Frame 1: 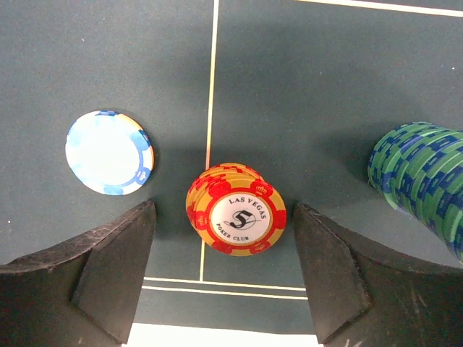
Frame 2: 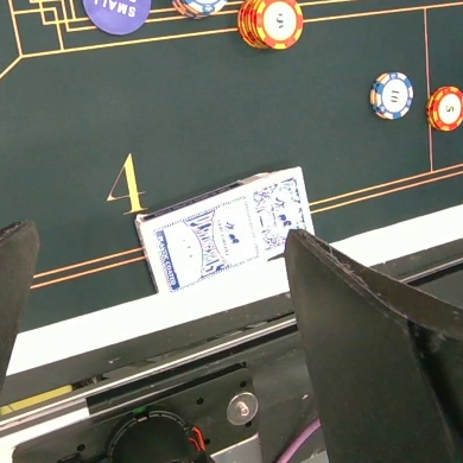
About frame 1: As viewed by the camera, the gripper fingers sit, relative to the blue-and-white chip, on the right.
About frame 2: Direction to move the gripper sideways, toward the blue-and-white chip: right.
